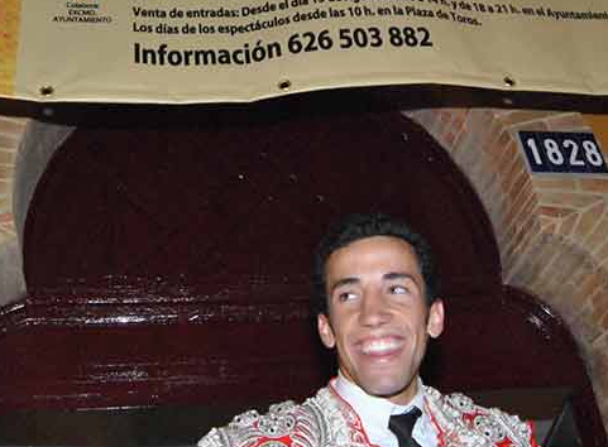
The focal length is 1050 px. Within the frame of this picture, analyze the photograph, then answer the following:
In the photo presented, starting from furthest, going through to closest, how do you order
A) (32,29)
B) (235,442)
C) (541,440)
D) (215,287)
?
1. (541,440)
2. (215,287)
3. (32,29)
4. (235,442)

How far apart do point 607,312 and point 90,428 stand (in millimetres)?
3274

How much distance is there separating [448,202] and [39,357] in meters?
1.62

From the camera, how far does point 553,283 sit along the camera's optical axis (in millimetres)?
3730

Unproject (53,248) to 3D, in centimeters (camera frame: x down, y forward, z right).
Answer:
(9, 362, -86)

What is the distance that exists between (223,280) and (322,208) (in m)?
0.49

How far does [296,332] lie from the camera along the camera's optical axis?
11.8ft

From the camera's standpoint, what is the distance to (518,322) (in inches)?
148

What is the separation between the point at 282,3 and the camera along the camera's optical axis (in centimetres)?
318

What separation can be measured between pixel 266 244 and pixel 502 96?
1051 millimetres

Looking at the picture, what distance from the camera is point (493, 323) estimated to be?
3742 mm

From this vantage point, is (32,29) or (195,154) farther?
(195,154)

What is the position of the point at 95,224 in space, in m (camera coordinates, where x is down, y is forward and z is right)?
(0.00, 3.72, -0.74)

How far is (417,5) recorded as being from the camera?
3.19 metres

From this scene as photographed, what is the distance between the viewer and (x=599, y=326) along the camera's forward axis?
362 centimetres

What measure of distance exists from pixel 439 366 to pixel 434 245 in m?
0.49

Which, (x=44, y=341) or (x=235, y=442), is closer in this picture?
(x=235, y=442)

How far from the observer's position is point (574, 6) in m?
3.38

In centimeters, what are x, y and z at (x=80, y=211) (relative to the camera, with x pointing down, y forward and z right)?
(-4, 373, -80)

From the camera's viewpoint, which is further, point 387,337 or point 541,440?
point 541,440

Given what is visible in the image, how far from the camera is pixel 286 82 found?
302 centimetres

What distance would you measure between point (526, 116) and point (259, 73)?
4.19 feet

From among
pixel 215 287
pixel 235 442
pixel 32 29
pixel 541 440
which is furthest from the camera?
pixel 541 440
